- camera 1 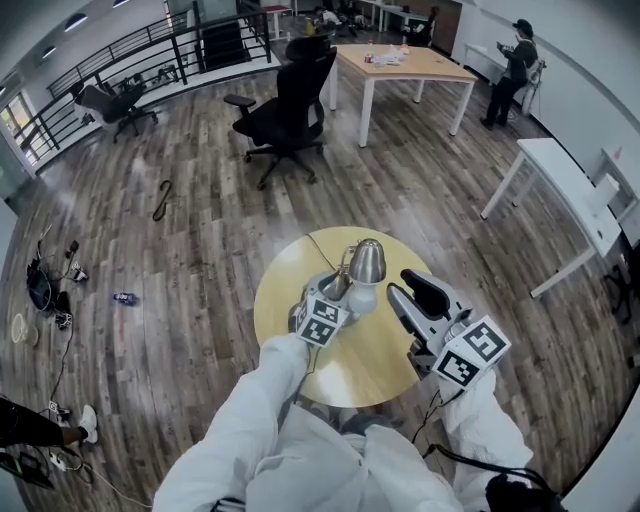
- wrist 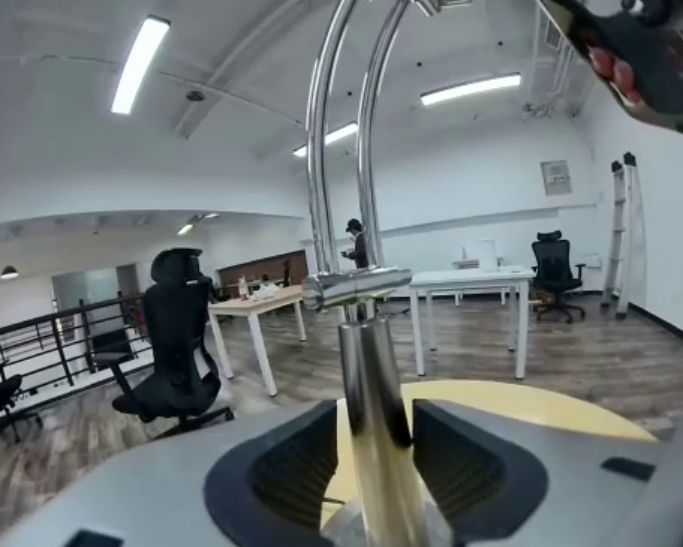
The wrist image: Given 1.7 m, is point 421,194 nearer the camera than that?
no
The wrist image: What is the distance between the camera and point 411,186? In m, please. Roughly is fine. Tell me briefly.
Point 411,186 has a depth from the camera of 4.0 m.
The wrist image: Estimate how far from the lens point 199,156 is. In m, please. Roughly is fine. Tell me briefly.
Relative to the camera, point 199,156 sits at a depth of 3.5 m.
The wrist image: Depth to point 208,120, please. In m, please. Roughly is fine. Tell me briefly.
Seen from the camera, point 208,120 lies at a depth of 3.1 m.
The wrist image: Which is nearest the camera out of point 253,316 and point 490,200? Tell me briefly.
Of point 253,316 and point 490,200, the one in front from the camera's view is point 253,316.
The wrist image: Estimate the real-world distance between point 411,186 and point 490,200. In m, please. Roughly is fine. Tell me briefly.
Measured in 3D, the distance from point 411,186 to point 490,200 is 1.5 m.
